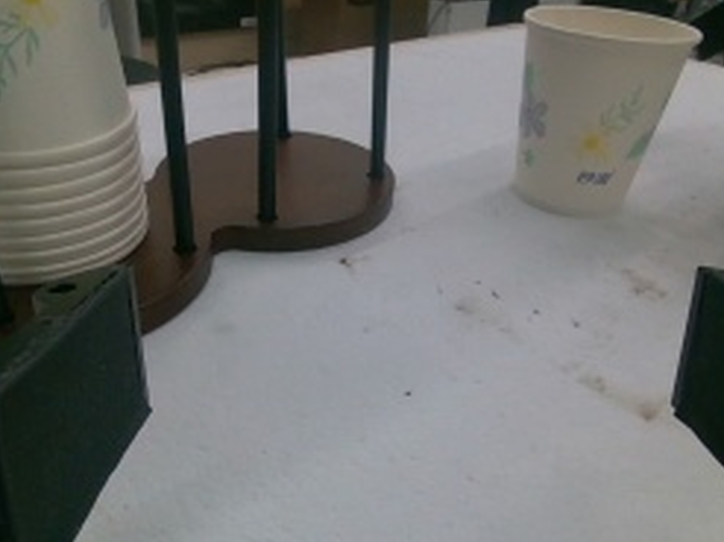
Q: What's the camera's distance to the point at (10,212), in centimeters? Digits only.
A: 19.0
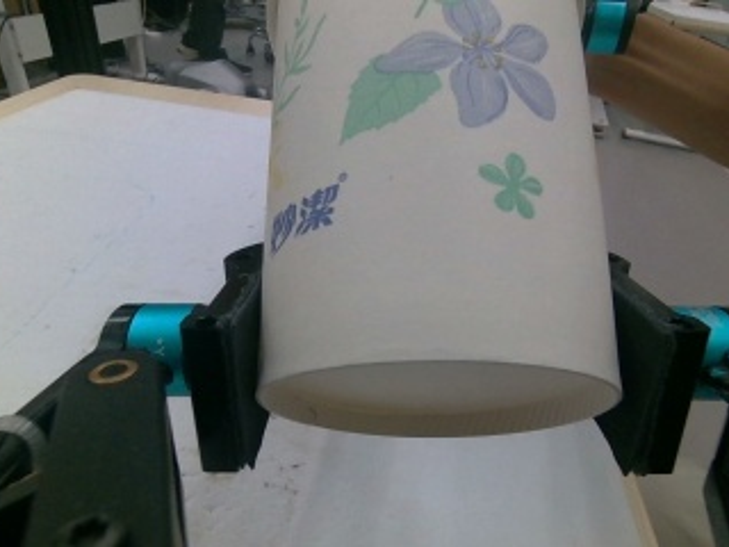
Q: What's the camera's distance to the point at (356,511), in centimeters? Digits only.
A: 19.6
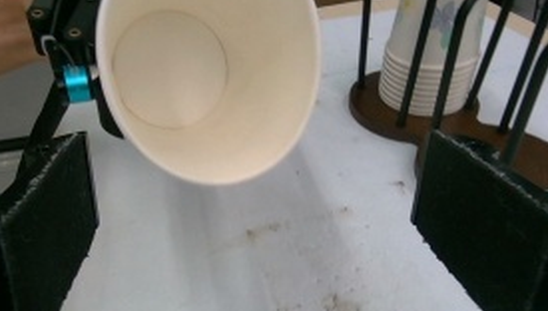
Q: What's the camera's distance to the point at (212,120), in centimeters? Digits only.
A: 18.6
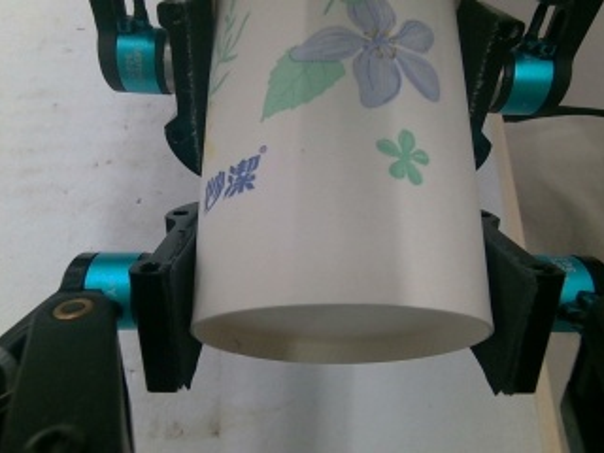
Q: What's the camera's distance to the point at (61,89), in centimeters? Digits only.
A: 21.8
